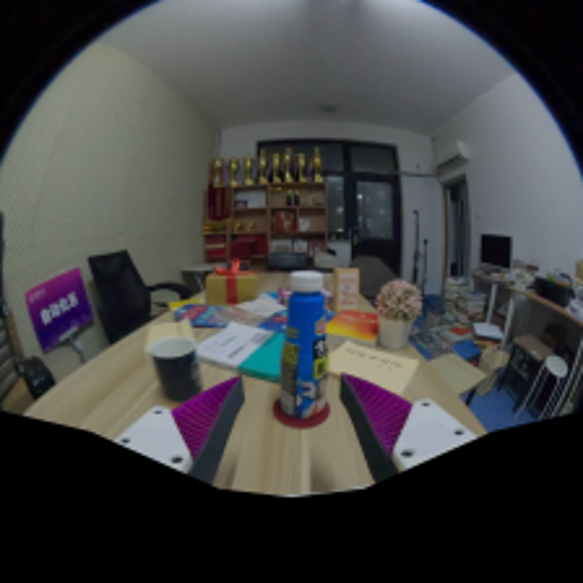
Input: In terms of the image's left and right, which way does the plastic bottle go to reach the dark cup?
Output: left
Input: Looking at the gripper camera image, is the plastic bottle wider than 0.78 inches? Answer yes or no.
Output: yes
